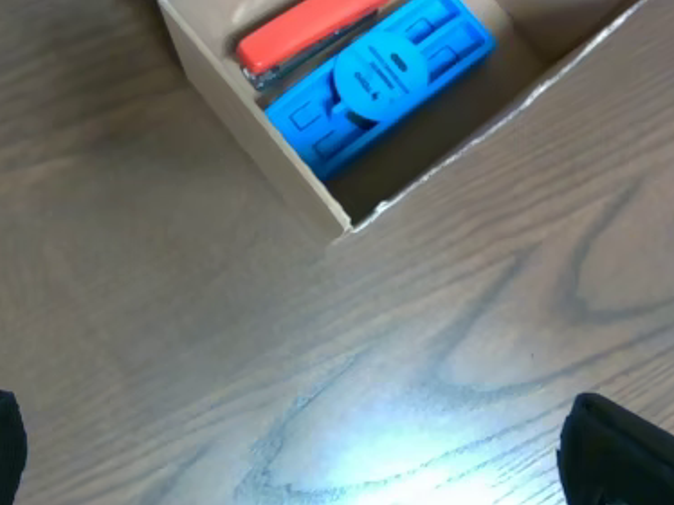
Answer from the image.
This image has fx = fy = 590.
I need the approach-axis distance from the fingertips to the blue pack @ (420, 47).
A. 42.6 cm B. 28.0 cm
B

how much do we translate the arm in the plane at right angles to the fingers to target the blue pack @ (420, 47)
A. left by 7.8 cm, up by 1.1 cm B. right by 7.8 cm, up by 1.1 cm
B

